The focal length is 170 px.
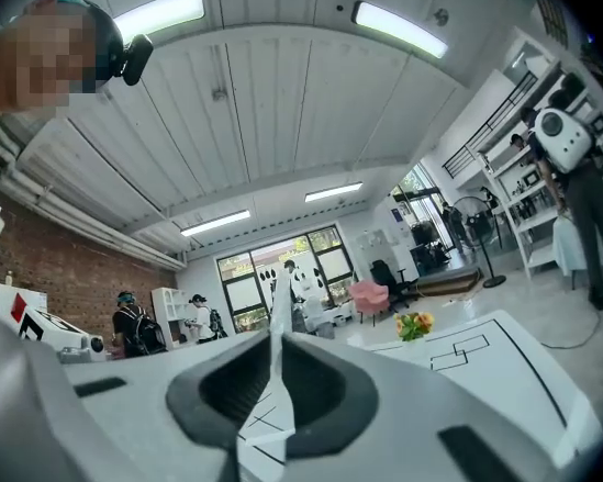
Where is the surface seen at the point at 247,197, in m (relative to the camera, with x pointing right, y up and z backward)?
(-0.897, 0.754, -2.674)

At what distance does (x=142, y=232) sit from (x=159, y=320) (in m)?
1.680

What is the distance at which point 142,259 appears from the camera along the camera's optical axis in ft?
7.635

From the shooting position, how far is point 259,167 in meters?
2.205

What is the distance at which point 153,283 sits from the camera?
2.492 metres

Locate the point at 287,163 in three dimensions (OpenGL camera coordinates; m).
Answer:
(-0.193, 1.154, -2.337)

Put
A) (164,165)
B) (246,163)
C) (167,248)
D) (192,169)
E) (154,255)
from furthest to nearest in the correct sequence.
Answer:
(167,248) → (154,255) → (246,163) → (192,169) → (164,165)

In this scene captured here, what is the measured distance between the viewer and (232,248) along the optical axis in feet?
12.677

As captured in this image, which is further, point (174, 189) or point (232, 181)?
point (232, 181)

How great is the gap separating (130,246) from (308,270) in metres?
3.576

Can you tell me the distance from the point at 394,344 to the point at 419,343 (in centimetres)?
18.3

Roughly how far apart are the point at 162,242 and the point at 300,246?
312.1cm

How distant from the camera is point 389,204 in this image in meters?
4.559

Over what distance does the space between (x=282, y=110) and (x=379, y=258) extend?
362.3 centimetres

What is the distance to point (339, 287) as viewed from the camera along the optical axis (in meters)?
3.823

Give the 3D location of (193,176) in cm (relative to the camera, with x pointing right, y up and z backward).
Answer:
(-136.9, 87.0, -182.7)

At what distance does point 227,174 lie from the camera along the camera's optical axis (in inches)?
81.57

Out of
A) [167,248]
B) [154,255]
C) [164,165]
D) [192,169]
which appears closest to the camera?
[164,165]

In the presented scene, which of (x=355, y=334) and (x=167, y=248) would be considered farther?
(x=167, y=248)

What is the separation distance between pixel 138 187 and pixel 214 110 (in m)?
1.362

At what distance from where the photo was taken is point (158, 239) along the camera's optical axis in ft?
8.394

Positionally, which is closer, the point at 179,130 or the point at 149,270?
the point at 179,130

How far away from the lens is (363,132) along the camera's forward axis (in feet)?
7.247
